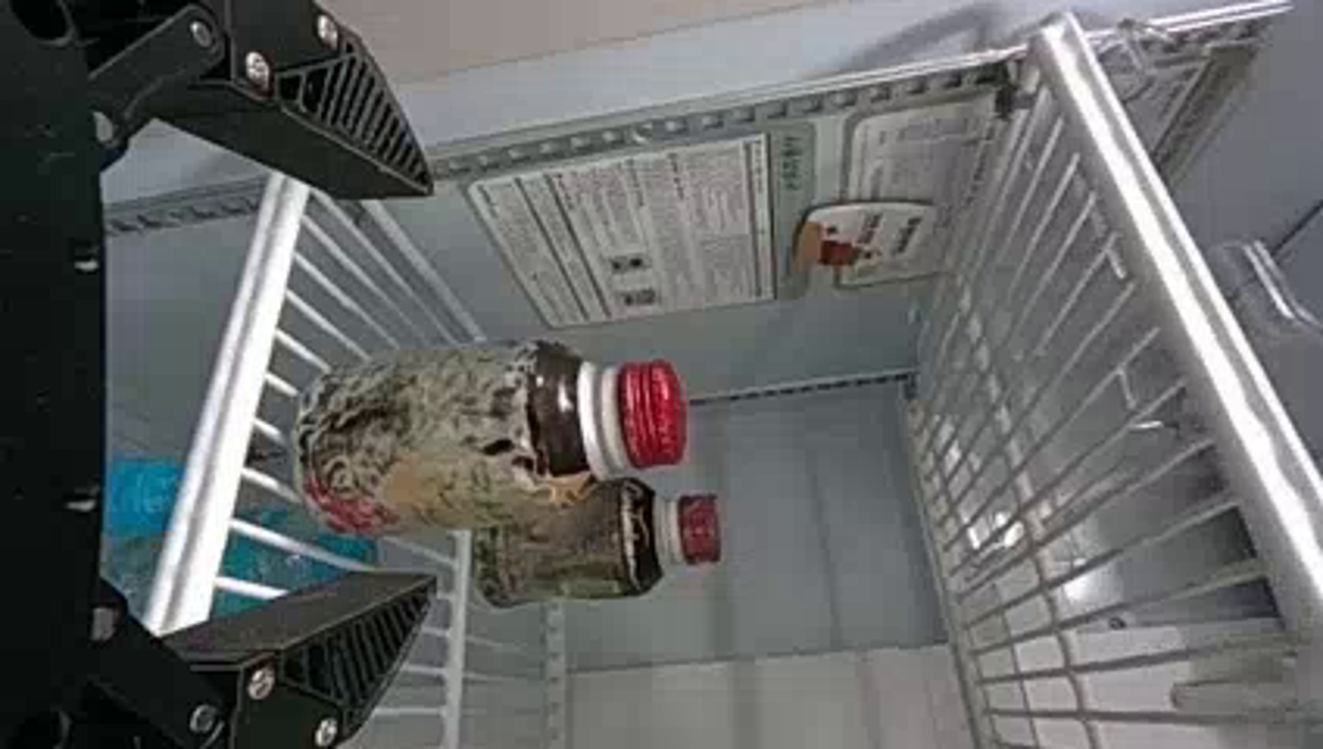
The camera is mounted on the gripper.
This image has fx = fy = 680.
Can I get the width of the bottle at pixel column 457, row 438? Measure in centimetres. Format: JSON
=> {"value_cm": 6.0}
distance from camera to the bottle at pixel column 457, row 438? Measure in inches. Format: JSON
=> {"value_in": 8.5}
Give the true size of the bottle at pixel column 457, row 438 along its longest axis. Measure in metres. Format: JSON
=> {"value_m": 0.130}
